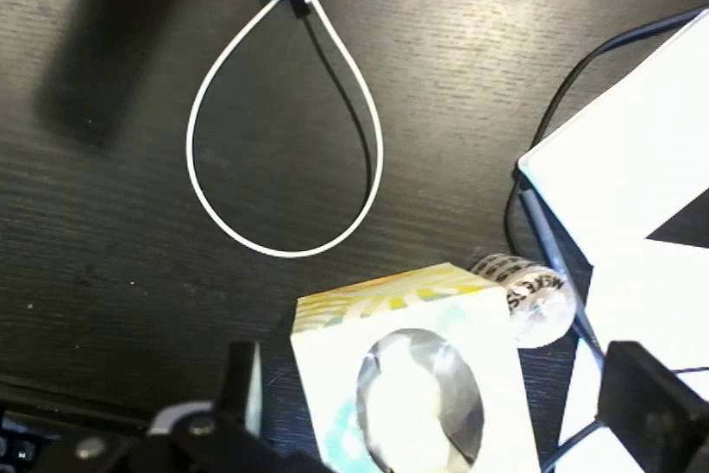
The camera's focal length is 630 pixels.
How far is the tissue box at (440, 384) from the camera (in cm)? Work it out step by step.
True span ≈ 11.2 cm
Edges: (311, 414), (520, 367)
Apparent span = √((520 − 311)² + (414 − 367)²) = 214 px
Depth = focal length × true span / apparent span = 630 × 11.2 / 214 = 33.0 cm
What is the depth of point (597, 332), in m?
0.461
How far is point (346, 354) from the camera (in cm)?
32.9
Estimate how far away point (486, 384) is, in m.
0.331
